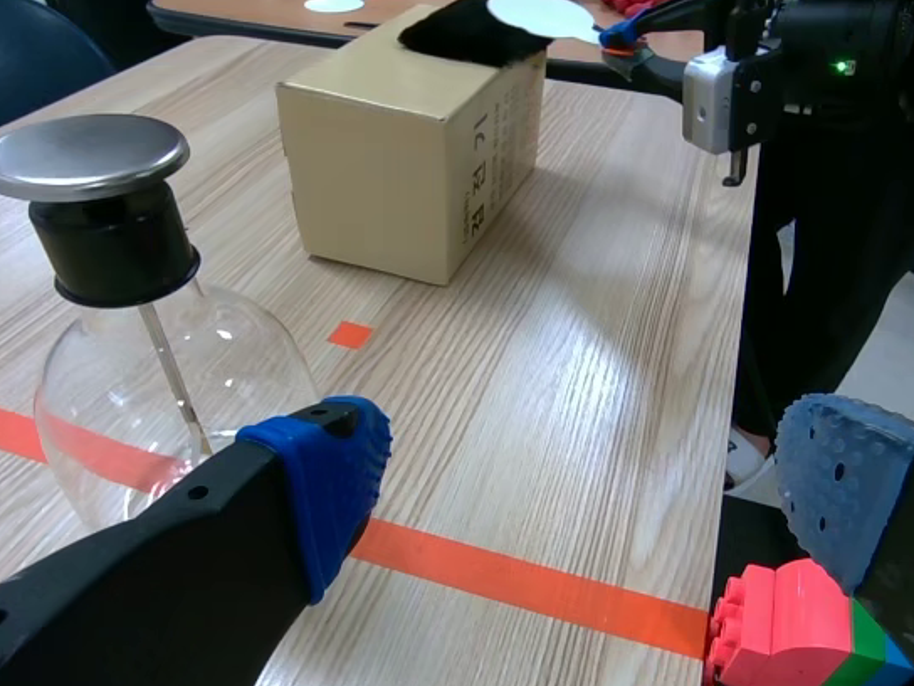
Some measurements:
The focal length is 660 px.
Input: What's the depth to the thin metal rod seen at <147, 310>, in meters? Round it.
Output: 0.20 m.
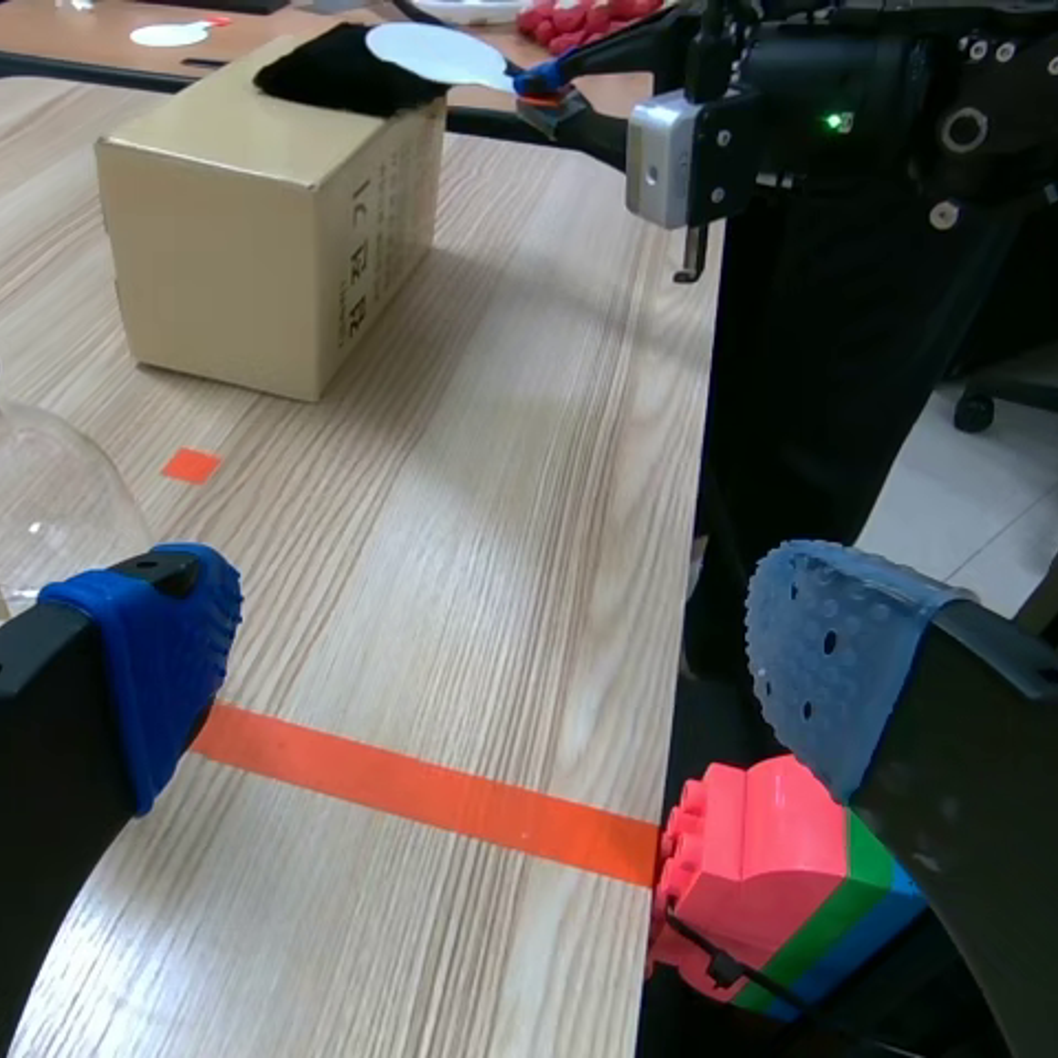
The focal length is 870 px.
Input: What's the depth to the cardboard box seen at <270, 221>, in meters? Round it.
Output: 0.34 m.
